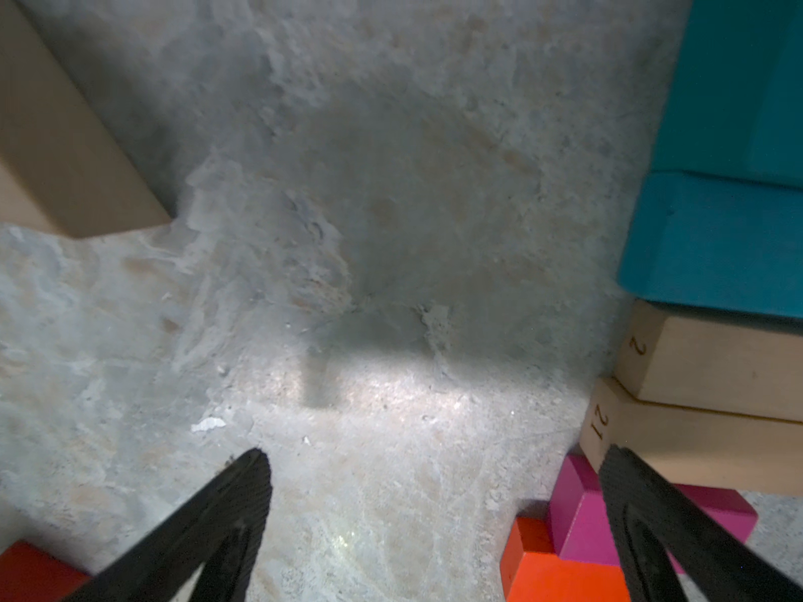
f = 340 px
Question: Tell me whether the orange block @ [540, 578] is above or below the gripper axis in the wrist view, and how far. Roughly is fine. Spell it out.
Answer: two inches down

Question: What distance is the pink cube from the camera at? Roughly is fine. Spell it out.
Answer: four inches

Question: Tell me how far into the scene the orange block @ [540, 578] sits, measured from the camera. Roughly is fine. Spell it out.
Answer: five inches

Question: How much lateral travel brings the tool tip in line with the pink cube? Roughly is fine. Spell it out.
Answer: two inches to the right

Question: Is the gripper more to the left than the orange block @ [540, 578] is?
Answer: yes

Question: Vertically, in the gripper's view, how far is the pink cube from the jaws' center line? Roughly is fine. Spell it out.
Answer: one inch down

